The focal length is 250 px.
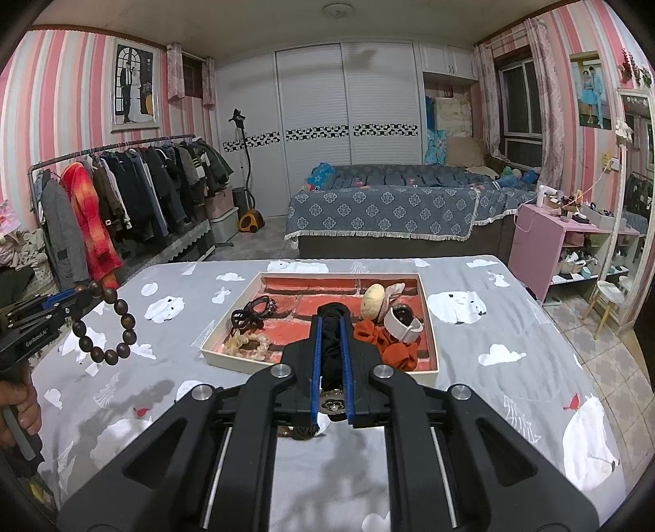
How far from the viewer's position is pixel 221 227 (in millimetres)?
2833

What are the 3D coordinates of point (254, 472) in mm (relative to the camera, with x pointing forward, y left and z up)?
(34, 14, -41)

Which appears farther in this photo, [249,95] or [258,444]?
[249,95]

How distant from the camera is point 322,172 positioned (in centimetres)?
283.6

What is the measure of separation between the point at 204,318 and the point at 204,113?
11.981 ft

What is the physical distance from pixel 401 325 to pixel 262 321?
0.222 m

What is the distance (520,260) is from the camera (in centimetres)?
146.6

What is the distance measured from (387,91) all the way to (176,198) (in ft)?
9.563

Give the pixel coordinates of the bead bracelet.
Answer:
[105,323]

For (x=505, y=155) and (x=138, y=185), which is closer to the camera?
(x=138, y=185)

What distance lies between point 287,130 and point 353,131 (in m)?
0.904

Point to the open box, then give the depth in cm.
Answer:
(427, 334), 34.6 cm

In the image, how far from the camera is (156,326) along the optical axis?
0.420m

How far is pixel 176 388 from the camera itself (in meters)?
0.291

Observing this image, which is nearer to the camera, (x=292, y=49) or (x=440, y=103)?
(x=292, y=49)

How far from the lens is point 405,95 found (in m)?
2.793

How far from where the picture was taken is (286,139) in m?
3.237

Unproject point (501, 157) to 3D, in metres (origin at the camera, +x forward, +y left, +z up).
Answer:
(2.498, -2.256, 1.327)

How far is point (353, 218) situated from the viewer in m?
1.589

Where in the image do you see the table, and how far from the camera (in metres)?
(512,319), 0.338 metres
